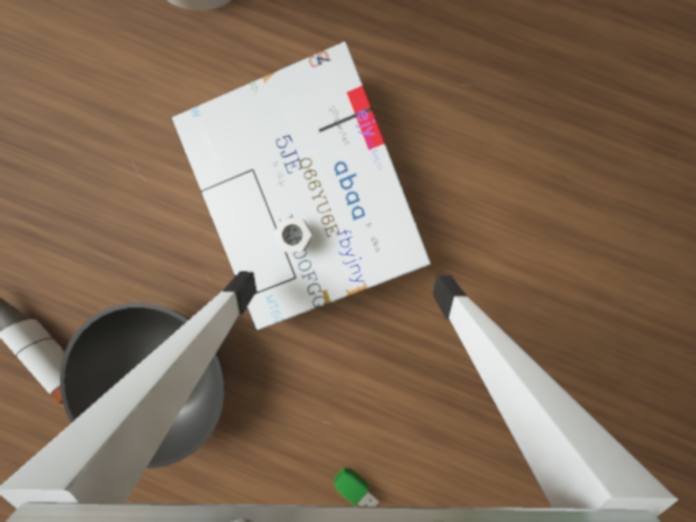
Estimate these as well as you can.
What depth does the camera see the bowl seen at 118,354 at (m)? 0.183
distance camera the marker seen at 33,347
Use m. 0.178
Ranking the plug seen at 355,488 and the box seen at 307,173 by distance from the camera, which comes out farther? plug
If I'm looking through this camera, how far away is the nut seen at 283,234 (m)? 0.146
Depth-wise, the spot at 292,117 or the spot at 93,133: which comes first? spot at 292,117
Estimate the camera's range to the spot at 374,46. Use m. 0.175
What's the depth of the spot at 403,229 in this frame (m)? 0.149
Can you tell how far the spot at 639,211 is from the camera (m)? 0.172
